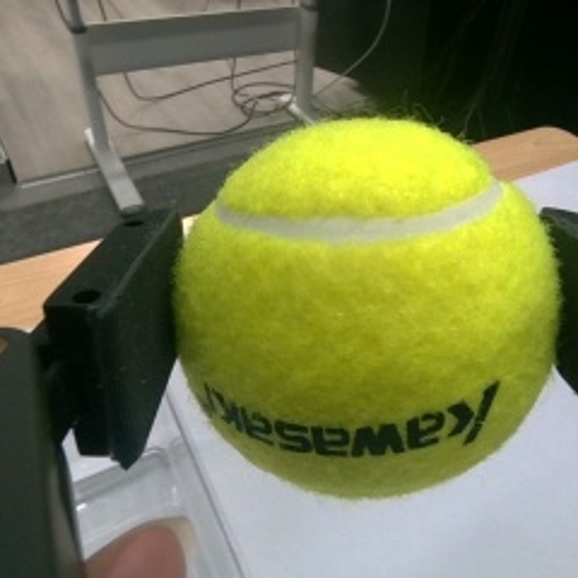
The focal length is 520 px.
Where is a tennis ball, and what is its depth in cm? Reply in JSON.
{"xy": [362, 299], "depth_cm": 7.8}
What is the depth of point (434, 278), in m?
0.08
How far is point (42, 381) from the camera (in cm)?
7.1
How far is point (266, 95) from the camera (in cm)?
217.1
